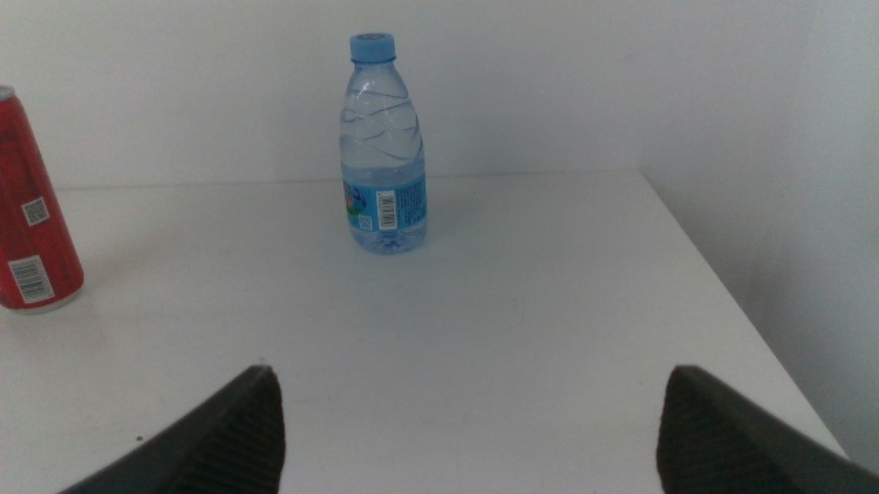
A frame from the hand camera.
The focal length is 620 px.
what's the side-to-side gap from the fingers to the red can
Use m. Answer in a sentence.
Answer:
The side offset from the fingertips to the red can works out to 0.284 meters left.
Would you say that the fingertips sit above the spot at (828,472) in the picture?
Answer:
Yes.
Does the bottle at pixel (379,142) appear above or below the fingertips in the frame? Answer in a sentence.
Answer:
The bottle at pixel (379,142) appears above the fingertips in the frame.
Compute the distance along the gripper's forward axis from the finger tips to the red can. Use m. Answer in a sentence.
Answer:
The fingertips would draw level with the red can after a forward move of 0.299 meters.
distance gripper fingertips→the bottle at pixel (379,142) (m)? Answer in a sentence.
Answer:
From the fingertips, the distance to the bottle at pixel (379,142) comes to 0.364 meters.
